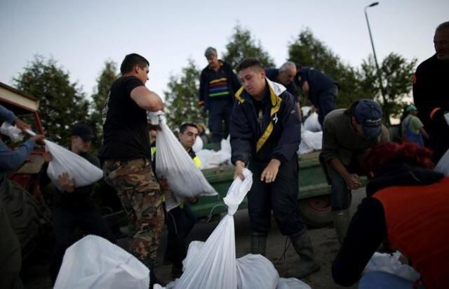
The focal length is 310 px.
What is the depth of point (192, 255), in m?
2.03
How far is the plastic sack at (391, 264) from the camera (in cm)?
167.6
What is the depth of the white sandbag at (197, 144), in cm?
490.0
